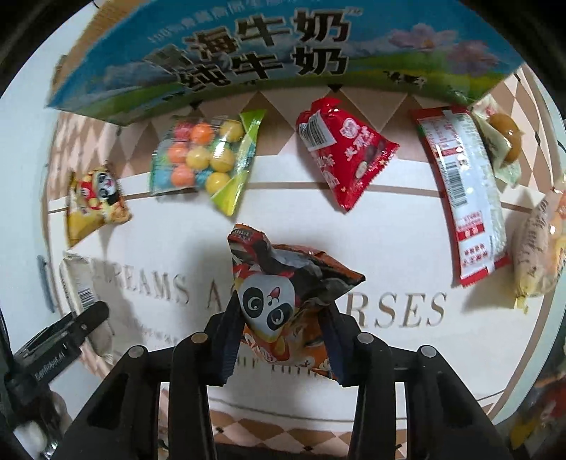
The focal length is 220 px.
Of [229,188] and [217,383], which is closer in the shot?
[217,383]

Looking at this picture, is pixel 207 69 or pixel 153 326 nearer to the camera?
pixel 207 69

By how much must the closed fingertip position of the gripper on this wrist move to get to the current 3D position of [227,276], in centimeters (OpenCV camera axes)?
(-4.4, -0.9, 3.3)

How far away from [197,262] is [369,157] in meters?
0.147

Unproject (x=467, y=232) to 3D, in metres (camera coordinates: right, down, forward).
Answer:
(0.133, -0.006, 0.115)

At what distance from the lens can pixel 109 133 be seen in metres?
0.185

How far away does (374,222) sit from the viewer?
0.134 m

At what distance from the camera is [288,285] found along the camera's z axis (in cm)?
9.0

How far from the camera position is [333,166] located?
0.406 feet

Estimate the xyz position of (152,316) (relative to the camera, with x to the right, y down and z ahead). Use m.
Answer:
(-0.138, 0.081, 0.191)

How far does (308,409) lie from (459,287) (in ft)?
0.568

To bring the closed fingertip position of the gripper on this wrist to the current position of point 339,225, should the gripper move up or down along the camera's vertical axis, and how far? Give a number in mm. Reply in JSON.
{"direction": "up", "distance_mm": 46}

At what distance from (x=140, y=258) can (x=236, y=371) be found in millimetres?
145

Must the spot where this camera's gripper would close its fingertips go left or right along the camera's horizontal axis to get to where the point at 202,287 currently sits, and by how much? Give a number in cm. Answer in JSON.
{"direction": "left", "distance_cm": 6.8}

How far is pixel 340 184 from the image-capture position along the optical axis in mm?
127

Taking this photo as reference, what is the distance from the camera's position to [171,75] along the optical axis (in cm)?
10.2

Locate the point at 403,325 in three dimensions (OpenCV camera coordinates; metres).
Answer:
(0.089, 0.064, 0.136)

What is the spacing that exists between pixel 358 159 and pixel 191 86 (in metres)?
0.133

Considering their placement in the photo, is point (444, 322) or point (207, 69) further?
point (444, 322)

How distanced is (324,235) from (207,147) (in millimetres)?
98

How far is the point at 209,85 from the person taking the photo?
12.8cm

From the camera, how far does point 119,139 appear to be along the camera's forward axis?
0.181 m

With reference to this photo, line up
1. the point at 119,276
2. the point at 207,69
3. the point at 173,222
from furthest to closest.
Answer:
the point at 119,276 → the point at 173,222 → the point at 207,69

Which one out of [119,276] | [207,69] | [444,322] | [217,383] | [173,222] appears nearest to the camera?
[217,383]

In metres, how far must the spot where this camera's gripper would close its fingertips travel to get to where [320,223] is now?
0.055

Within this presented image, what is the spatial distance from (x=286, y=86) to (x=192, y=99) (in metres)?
0.080

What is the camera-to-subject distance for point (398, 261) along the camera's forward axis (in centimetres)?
13.2
